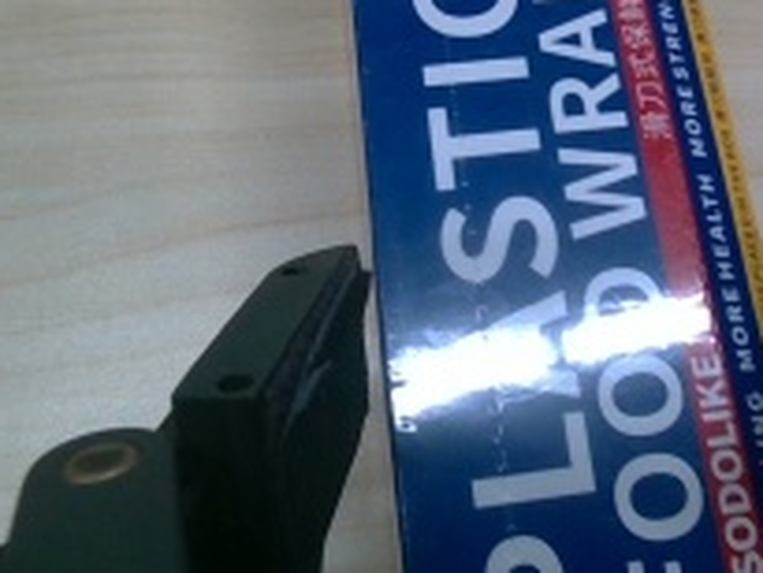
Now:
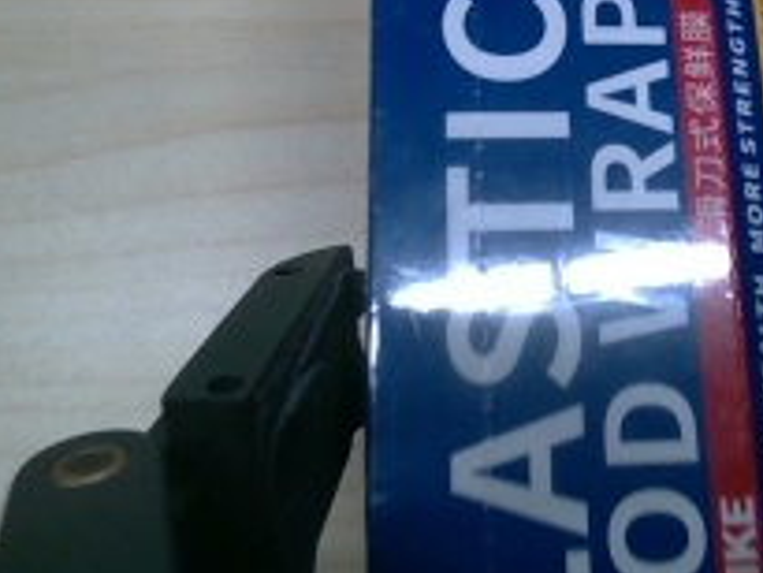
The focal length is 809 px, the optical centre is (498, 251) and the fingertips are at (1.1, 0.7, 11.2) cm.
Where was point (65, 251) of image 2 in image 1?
[75, 357]
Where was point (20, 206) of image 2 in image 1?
[31, 317]
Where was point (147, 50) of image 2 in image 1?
[147, 163]
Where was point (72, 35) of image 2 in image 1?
[78, 153]
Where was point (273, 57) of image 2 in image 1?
[265, 163]
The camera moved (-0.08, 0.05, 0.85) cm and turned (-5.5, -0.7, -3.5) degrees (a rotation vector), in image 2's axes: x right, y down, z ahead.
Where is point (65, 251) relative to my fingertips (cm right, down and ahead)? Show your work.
Match in image 1: (75, 357)
Lens distortion: small
Corrected for the turn = (75, 357) rotated by (5.5, 0.7, 3.5) degrees = (87, 253)
Disparity in x = 87 - 65 = 22 px
Pixels from centre = 87 - 498 = -411 px
Depth = (focal length × move right - pixels from centre × move ahead) / disparity = (809 × (-0.08) - (-411) × 0.85) / 22 = (-64.72 - (-349.35)) / 22 = 284.63 / 22 = 12.9 cm
Right of the camera = (x - centre x) × depth / focal length = (65 - 498) × 12.9 / 809 = -6.9 cm
Down from the camera = (y - centre y) × depth / focal length = (251 - 251) × 12.9 / 809 = 0.0 cm
Offset = (right, down, depth) - fingertips = (-6.9, 0.0, 12.9) - (1.1, 0.7, 11.2) = (-8.0, -0.7, 1.7) cm
Between the fingers? no
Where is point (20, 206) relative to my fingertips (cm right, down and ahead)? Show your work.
Match in image 1: (31, 317)
Lens distortion: small
Corrected for the turn = (31, 317) rotated by (5.5, 0.7, 3.5) degrees = (44, 211)
Disparity in x = 44 - 20 = 24 px
Pixels from centre = 44 - 498 = -454 px
Depth = (focal length × move right - pixels from centre × move ahead) / disparity = (809 × (-0.08) - (-454) × 0.85) / 24 = (-64.72 - (-385.9)) / 24 = 321.18 / 24 = 13.4 cm
Right of the camera = (x - centre x) × depth / focal length = (20 - 498) × 13.4 / 809 = -7.9 cm
Down from the camera = (y - centre y) × depth / focal length = (206 - 251) × 13.4 / 809 = -0.7 cm
Offset = (right, down, depth) - fingertips = (-7.9, -0.7, 13.4) - (1.1, 0.7, 11.2) = (-9.0, -1.4, 2.2) cm
Between the fingers? no
